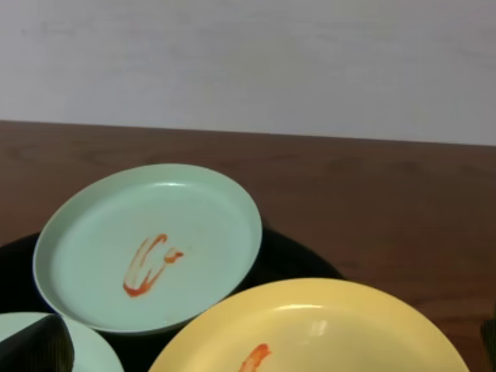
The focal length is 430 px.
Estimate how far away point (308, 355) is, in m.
0.28
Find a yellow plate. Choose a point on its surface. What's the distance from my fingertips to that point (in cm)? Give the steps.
Where the fingertips would meet: pixel (265, 343), depth ≈ 9.5 cm
Yellow plate: pixel (312, 351), depth ≈ 27.7 cm
Ahead = object depth − fingertip depth = 27.7 − 9.5 = 18.2 cm
Right of the fingertips ≈ 3.0 cm
Down from the fingertips ≈ 7.3 cm
Distance = √(ahead² + right² + down²) = √(18.2² + 3.0² + 7.3²) = 19.8 cm
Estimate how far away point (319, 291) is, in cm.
29.8
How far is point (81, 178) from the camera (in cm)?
51.2
